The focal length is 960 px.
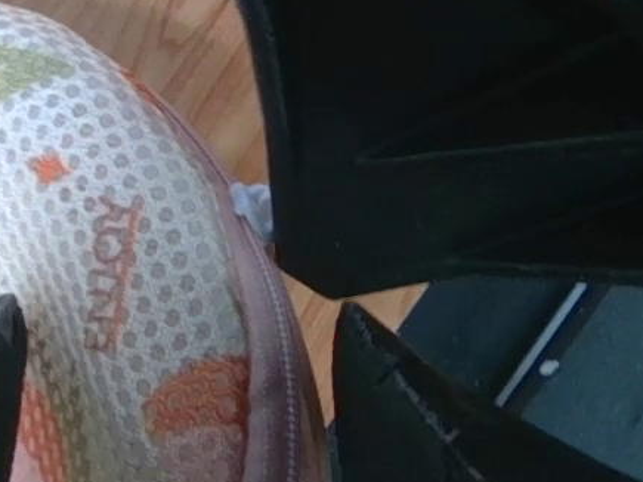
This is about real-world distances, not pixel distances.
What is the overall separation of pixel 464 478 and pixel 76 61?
3.92 inches

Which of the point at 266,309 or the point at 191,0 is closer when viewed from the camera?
the point at 266,309

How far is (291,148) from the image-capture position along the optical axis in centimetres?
11.4

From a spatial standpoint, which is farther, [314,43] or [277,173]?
[277,173]

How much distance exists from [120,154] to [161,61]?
0.06 meters

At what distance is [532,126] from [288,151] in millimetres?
29

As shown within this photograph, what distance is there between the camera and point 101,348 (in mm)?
142

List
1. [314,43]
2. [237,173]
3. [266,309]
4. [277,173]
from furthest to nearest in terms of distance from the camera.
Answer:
1. [237,173]
2. [266,309]
3. [277,173]
4. [314,43]

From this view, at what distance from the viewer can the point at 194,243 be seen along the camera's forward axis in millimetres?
144

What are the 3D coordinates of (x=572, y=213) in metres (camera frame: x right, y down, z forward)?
(0.028, -0.003, 0.116)

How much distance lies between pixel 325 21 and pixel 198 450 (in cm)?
6.8

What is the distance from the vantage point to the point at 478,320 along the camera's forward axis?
200 millimetres

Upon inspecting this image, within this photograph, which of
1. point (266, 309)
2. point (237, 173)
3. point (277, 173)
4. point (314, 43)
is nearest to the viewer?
point (314, 43)

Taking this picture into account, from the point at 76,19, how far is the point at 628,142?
14.6cm

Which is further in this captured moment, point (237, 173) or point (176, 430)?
point (237, 173)

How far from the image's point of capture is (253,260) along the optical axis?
148 millimetres

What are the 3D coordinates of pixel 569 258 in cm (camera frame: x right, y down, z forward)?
(2.8, 0.2, 11.7)

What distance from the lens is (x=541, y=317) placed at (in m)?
0.20

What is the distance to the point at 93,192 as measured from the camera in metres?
0.15

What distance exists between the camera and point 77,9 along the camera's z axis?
205 millimetres

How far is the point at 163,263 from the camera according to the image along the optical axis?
143mm

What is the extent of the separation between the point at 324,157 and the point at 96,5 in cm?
11.2

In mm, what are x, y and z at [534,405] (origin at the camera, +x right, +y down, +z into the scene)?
(41, 32, 197)
